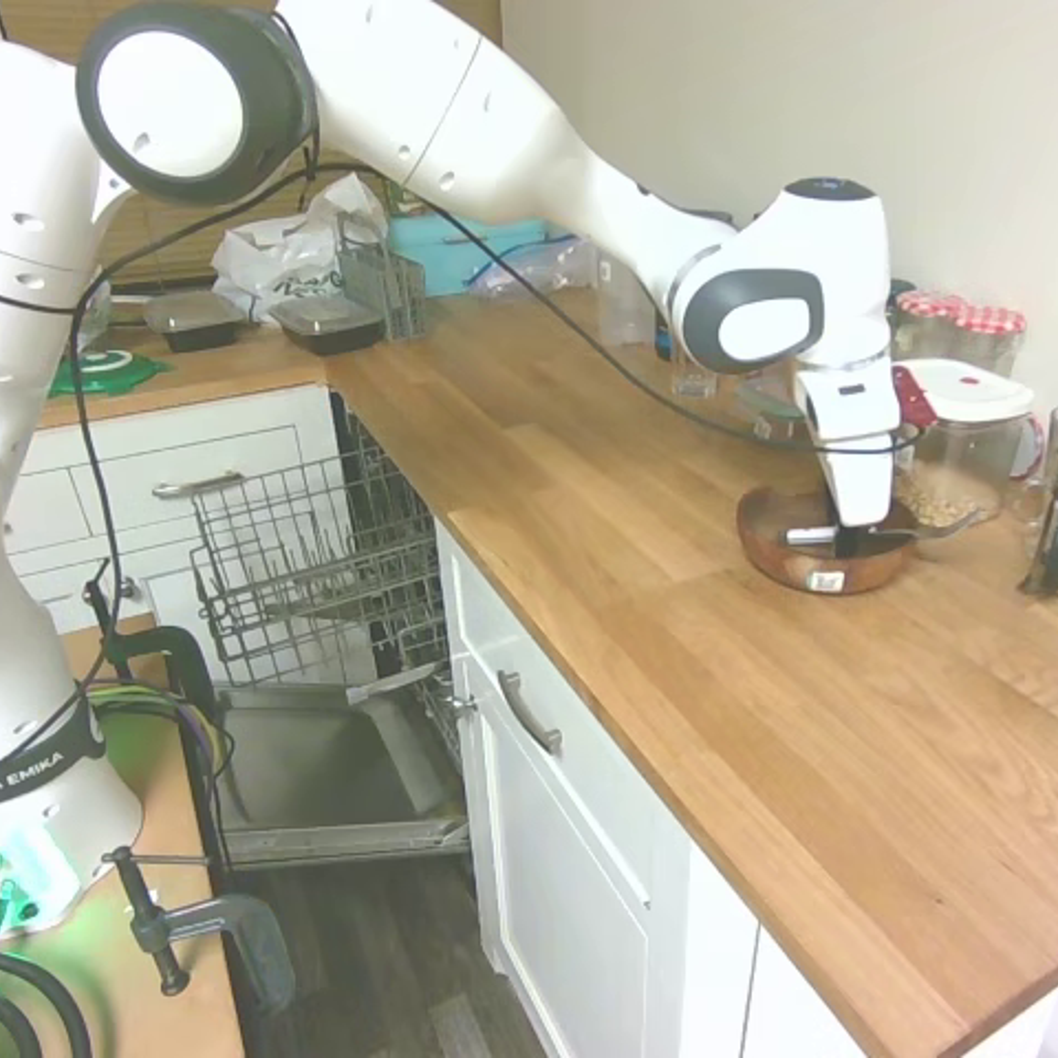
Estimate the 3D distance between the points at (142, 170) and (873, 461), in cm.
52.4
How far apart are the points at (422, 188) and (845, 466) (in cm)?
37.3
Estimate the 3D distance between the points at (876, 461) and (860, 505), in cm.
3.9
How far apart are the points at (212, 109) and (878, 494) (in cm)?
52.2
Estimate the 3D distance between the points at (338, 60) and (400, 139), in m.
0.053
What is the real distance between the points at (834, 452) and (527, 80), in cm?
34.8
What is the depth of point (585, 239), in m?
0.704
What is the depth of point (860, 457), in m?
0.672
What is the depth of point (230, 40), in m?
0.446
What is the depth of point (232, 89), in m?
0.447
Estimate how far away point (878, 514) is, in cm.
69.3
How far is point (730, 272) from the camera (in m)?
0.628
